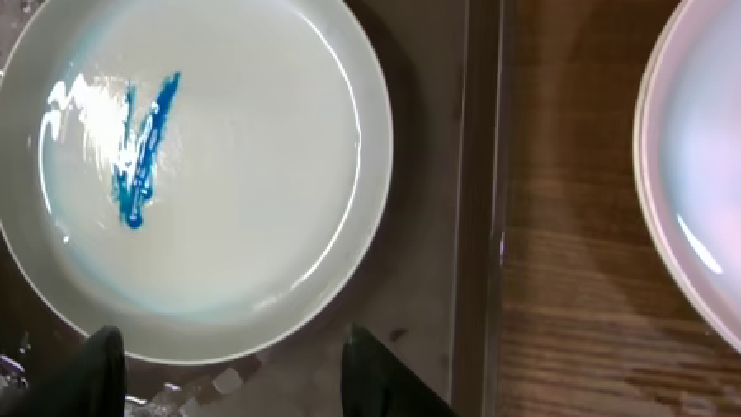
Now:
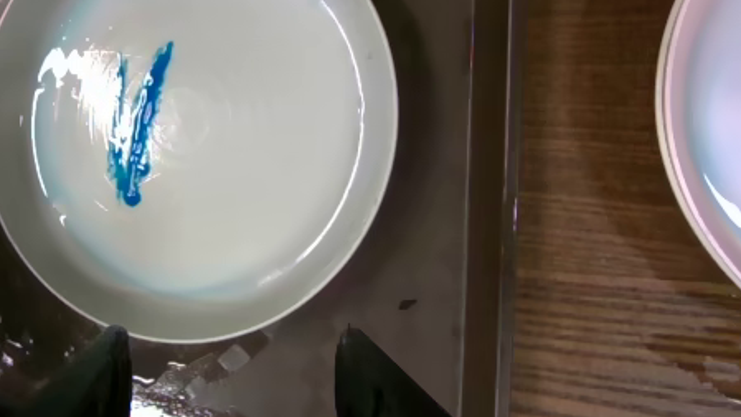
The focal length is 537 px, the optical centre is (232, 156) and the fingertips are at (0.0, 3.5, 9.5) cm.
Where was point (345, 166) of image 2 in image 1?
[341, 198]
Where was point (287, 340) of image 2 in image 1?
[280, 366]
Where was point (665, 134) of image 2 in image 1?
[642, 176]
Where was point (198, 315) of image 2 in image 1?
[194, 337]
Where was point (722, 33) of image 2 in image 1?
[694, 84]
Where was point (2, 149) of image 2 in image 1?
[10, 166]
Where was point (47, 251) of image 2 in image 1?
[47, 266]
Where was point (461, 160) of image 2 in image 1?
[451, 196]
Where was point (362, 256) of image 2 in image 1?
[356, 284]
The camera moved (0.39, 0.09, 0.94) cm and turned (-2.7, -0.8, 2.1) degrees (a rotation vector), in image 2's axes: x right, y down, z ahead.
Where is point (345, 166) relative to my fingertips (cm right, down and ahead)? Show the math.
Same point in image 1: (341, 198)
Lens distortion: small
With the camera's turn undone = (341, 198) rotated by (2.7, 0.8, -2.1) degrees = (350, 169)
Disparity in x = 350 − 345 = 5 px, too small to triangulate
Estimated depth ≈ 21.6 cm
Right of the camera = (x − centre x) × depth / focal length = (345 − 232) × 21.6 / 537 = 4.5 cm
Down from the camera = (y − centre y) × depth / focal length = (166 − 156) × 21.6 / 537 = 0.4 cm
Offset = (right, down, depth) − fingertips = (4.5, 0.4, 21.6) − (0.0, 3.5, 9.5) = (4.5, -3.1, 12.1) cm
Between the fingers? no
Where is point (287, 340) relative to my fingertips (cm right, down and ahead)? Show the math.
Same point in image 1: (280, 366)
Lens distortion: small
With the camera's turn undone = (280, 366) rotated by (2.7, 0.8, -2.1) degrees = (294, 336)
Disparity in x = 294 − 287 = 7 px, too small to triangulate
Estimated depth ≈ 22.5 cm
Right of the camera = (x − centre x) × depth / focal length = (287 − 232) × 22.5 / 537 = 2.3 cm
Down from the camera = (y − centre y) × depth / focal length = (340 − 156) × 22.5 / 537 = 7.7 cm
Offset = (right, down, depth) − fingertips = (2.3, 7.7, 22.5) − (0.0, 3.5, 9.5) = (2.3, 4.2, 13.0) cm
Between the fingers? no
